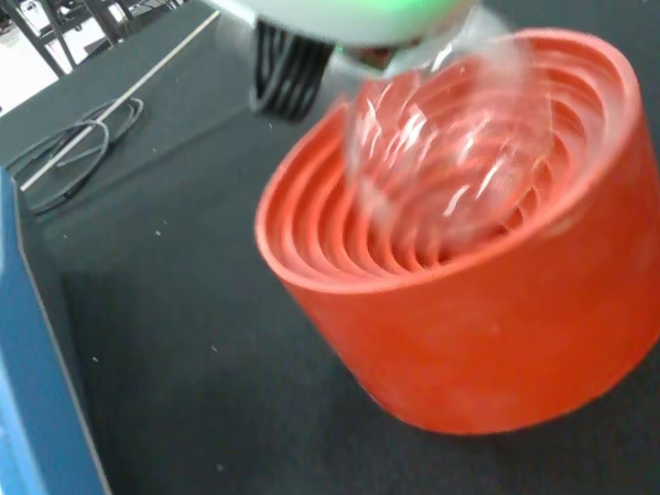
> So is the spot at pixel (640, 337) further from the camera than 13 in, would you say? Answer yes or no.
No
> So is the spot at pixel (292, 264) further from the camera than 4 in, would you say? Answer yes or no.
Yes
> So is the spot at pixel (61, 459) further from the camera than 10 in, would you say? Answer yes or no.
No
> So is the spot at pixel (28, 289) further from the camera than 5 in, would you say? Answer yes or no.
Yes
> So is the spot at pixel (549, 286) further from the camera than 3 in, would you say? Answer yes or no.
Yes
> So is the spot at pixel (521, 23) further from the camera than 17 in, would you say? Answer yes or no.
No
